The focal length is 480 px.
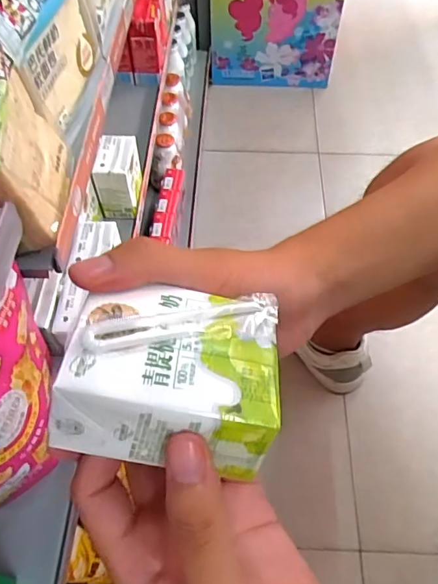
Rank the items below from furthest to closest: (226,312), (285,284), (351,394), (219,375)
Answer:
(351,394) → (285,284) → (226,312) → (219,375)

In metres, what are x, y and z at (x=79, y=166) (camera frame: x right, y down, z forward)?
(-0.113, -0.102, 0.387)

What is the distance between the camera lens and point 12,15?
0.328 meters

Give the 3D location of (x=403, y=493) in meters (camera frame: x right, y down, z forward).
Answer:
(0.286, 0.311, 0.772)

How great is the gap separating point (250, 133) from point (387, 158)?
1.143 feet

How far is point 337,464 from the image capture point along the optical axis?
2.611 ft

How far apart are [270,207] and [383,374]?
44.3cm

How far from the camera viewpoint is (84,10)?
16.51 inches

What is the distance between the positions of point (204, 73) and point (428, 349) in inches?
34.10

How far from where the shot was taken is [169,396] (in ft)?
0.579

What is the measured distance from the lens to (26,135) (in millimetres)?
330

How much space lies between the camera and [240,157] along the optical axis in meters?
1.160

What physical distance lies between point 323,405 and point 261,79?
904mm

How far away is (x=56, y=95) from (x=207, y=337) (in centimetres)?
30.3

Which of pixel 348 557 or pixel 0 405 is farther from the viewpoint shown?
pixel 348 557

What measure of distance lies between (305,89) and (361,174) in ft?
1.043

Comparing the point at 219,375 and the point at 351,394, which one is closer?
the point at 219,375

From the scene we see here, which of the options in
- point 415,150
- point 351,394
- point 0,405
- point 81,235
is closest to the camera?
point 0,405

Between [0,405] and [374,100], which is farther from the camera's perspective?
[374,100]

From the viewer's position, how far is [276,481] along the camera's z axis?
78.0 cm

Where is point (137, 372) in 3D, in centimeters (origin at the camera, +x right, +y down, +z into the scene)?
(-3.0, 2.9, 18.1)

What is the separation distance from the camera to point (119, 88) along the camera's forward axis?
0.767m

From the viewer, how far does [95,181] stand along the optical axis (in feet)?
1.850
